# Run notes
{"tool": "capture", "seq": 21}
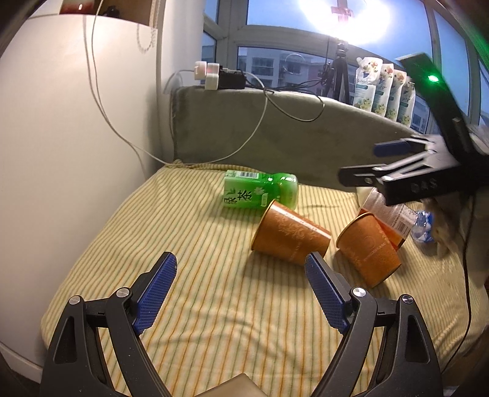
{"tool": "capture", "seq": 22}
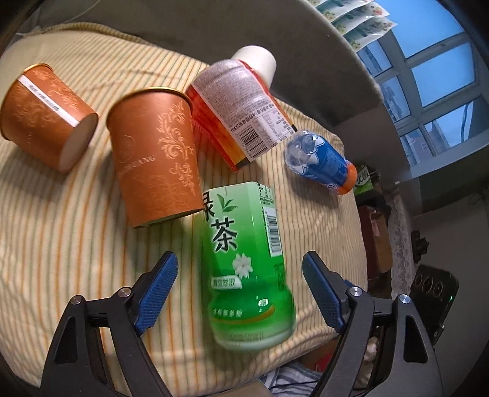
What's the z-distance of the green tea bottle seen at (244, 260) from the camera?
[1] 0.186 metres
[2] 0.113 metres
2
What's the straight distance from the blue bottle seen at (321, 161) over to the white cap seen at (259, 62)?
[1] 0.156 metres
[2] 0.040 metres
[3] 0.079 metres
1
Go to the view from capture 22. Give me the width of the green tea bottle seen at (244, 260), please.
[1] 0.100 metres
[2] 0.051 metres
2
